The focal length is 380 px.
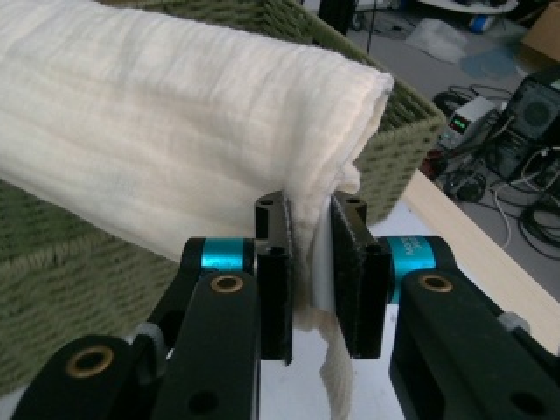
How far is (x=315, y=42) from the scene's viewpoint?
372 millimetres

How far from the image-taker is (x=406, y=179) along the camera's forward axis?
1.068 ft

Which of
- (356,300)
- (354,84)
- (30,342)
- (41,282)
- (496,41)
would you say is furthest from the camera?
(496,41)

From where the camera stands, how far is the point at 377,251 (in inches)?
3.03

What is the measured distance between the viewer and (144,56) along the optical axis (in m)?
0.14

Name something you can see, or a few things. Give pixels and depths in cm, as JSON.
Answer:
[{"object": "cream folded cloth", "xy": [116, 123], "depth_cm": 14.1}, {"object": "green woven basket", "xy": [2, 289], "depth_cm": 16.6}]

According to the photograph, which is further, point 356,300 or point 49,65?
point 49,65

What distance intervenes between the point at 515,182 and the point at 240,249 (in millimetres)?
1638

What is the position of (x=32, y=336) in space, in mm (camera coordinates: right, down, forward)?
(-136, 70, 204)

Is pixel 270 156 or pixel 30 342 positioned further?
pixel 30 342

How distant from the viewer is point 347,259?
0.09 meters

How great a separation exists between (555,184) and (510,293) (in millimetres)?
1347

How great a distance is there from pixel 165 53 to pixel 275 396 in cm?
21.8

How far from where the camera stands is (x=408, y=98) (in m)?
0.30

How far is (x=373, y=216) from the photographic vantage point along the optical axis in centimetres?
34.8

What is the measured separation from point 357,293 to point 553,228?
5.151 ft

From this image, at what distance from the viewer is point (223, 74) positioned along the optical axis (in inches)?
5.08

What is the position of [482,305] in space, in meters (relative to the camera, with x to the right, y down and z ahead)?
(0.033, 0.016, 0.063)
